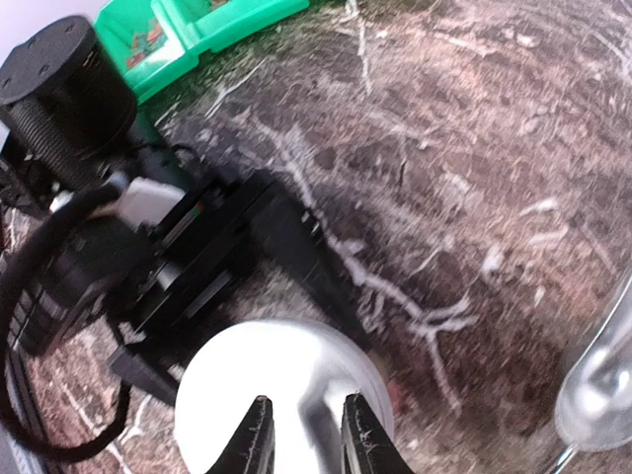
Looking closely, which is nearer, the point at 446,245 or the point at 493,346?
the point at 493,346

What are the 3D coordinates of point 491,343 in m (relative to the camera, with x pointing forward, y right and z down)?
(0.143, 0.090, 0.051)

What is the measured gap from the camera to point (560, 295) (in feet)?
0.44

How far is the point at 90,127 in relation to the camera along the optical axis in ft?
0.42

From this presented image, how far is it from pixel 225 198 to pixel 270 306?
79mm

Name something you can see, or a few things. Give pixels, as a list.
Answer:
- lid (267, 394)

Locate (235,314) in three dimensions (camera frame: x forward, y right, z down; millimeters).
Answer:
(199, -43, 46)

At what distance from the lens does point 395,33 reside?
0.718 feet

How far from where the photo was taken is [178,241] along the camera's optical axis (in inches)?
5.40

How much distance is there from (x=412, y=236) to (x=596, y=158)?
125mm

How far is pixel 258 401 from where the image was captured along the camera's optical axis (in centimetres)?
8.5

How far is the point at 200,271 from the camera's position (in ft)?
0.47

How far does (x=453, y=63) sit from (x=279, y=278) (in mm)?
182

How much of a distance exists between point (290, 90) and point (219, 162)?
7.6cm

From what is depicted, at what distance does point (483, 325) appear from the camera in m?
0.15

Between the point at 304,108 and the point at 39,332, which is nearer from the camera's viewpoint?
the point at 39,332

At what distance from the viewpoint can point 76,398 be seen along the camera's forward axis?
0.23 metres
